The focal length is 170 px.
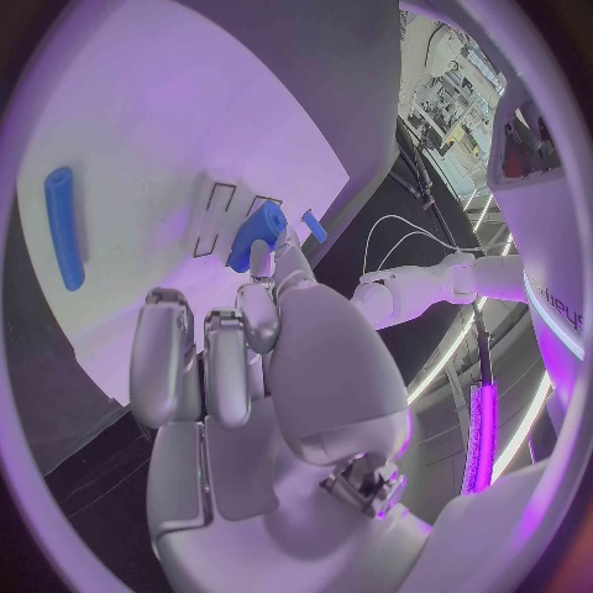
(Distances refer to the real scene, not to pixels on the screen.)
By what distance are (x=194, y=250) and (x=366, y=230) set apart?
0.721 meters

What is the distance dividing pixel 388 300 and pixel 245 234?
0.337m

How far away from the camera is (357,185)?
0.365 metres

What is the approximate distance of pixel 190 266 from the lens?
5.48 inches

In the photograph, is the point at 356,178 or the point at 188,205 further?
the point at 356,178

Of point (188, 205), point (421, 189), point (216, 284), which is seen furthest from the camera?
point (421, 189)

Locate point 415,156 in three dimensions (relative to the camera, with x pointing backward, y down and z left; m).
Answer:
(-0.457, -0.439, -0.486)

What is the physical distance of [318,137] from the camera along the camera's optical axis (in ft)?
0.464

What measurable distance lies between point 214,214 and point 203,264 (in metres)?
0.061

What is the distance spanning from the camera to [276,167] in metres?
0.133

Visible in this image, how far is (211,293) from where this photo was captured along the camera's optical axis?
0.677ft

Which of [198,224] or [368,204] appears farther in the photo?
[368,204]

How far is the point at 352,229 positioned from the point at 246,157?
27.09 inches

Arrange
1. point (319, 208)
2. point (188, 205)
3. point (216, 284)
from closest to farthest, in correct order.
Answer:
1. point (188, 205)
2. point (216, 284)
3. point (319, 208)

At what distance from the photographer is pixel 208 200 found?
0.095 meters

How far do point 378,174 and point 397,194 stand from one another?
21.7 cm

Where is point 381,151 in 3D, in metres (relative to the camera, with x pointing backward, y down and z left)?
(-0.305, -0.275, -0.212)

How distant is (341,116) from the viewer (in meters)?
0.139

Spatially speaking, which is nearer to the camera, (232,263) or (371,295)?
(232,263)

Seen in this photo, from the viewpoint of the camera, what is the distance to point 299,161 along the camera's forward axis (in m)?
0.149

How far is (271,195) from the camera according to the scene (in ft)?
0.518

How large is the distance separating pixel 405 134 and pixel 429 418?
3.209 meters

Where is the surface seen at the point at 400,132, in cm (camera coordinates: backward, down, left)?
(-44.1, -50.3, -42.1)
